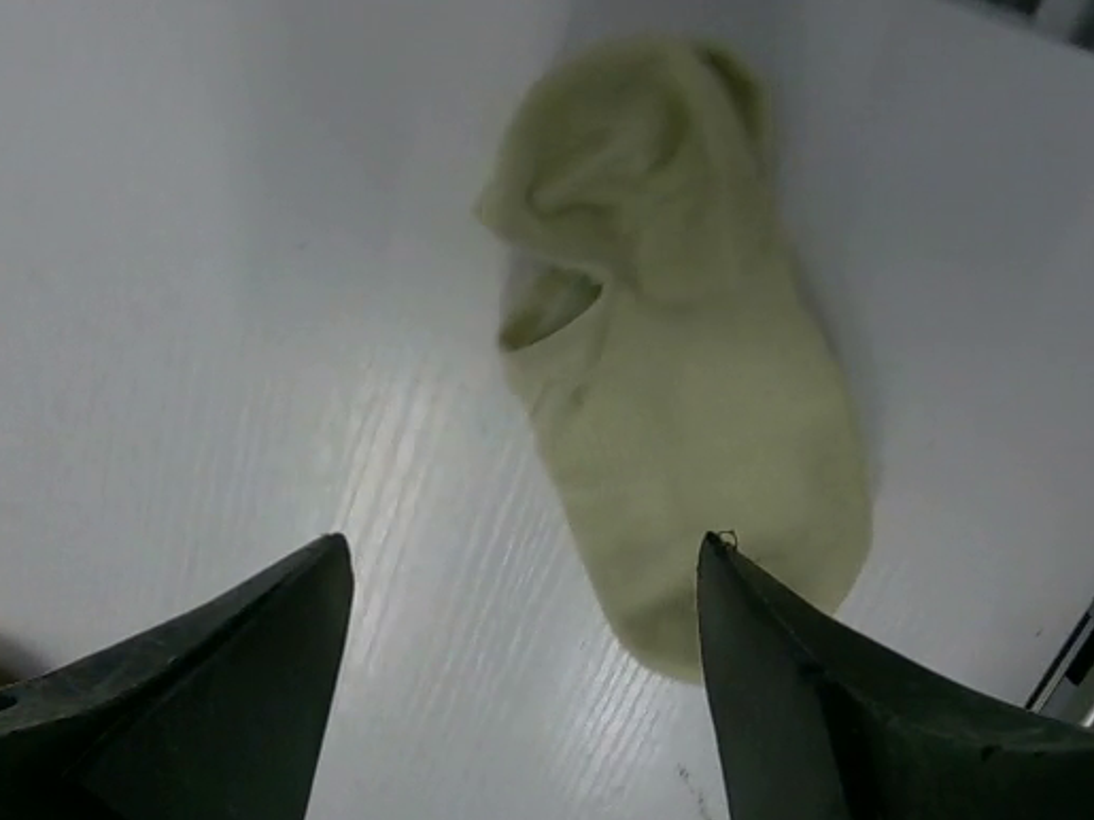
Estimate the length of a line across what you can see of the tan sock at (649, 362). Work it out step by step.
Actual size ≈ 7.2 cm
Opposite edges: (523, 399), (809, 316)
Size in pixels = √((809 - 523)² + (399 - 316)²) = 298 px
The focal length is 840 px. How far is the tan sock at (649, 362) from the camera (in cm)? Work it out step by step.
Distance from the camera = focal length × actual size / size in pixels = 840 × 7.2 / 298 = 20.3 cm
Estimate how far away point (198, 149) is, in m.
0.199
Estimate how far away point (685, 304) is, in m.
0.196
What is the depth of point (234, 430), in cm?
22.4
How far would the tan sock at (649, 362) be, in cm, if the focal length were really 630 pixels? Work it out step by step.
Distance from the camera = focal length × actual size / size in pixels = 630 × 7.2 / 298 = 15.2 cm
